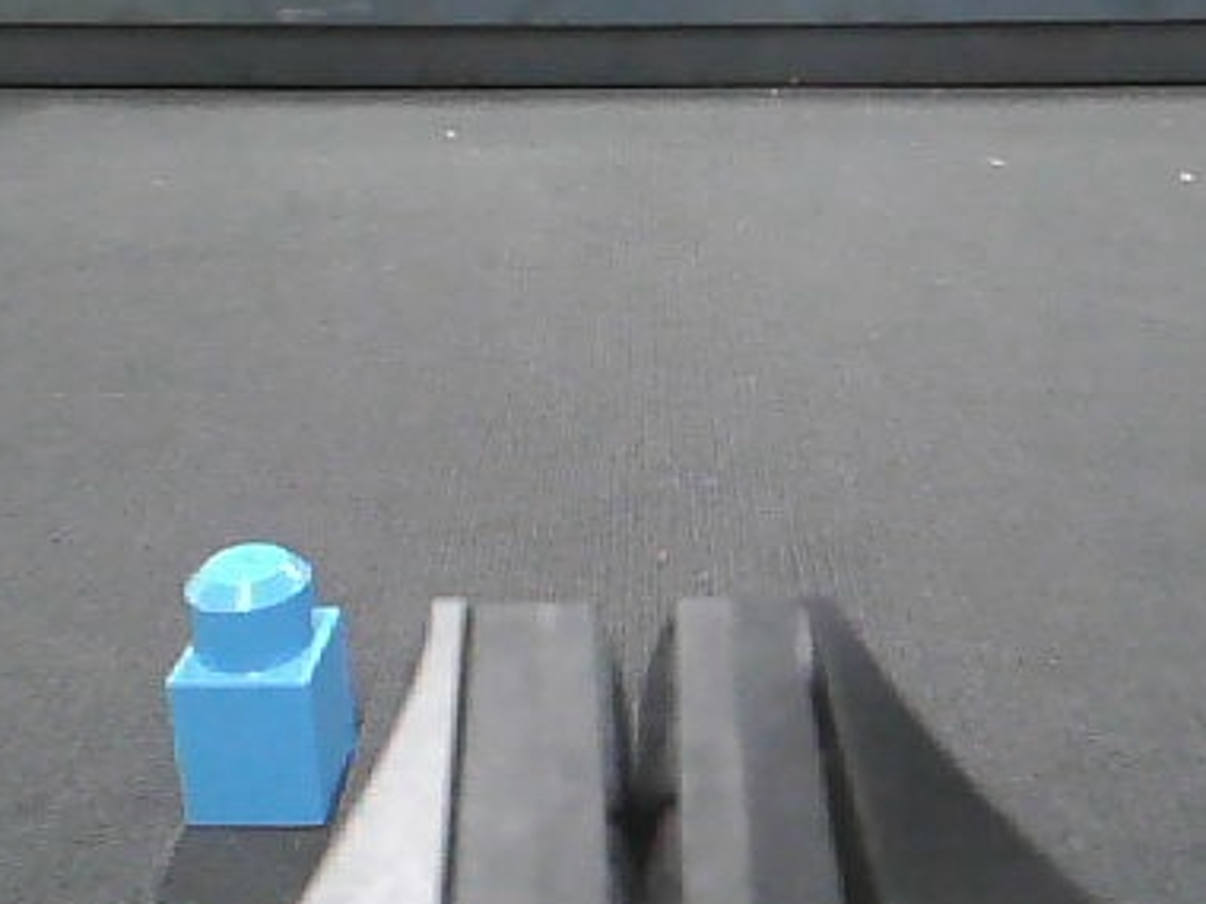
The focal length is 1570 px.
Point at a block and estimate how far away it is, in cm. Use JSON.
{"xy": [261, 693], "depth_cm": 35.1}
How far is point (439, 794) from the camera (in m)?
0.090
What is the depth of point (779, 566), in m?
0.455
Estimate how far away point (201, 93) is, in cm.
105.2
